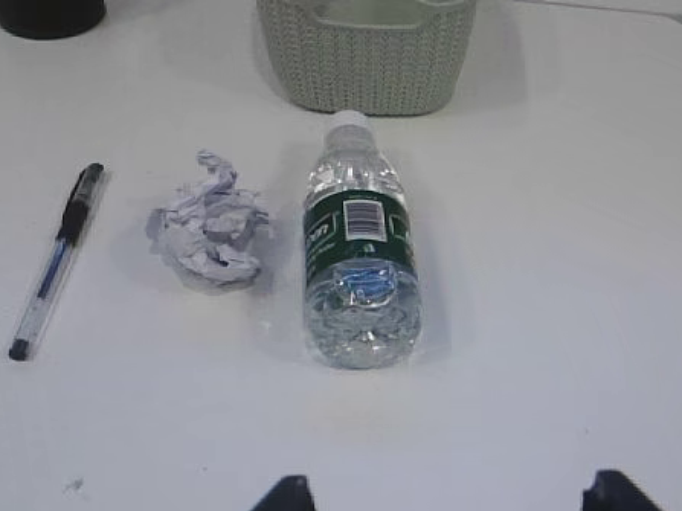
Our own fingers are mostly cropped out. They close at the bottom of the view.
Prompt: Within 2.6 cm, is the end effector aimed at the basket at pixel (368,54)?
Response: No.

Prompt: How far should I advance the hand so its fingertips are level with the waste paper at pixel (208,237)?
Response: Roughly 29.8 cm ahead of the tips.

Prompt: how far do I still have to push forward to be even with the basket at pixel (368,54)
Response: 43.7 cm more.

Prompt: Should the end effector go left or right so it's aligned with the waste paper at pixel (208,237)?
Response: Looks like left.

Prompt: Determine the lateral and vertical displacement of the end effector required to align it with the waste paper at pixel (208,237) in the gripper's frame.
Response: Move the gripper 12.4 cm left and 4.6 cm down.

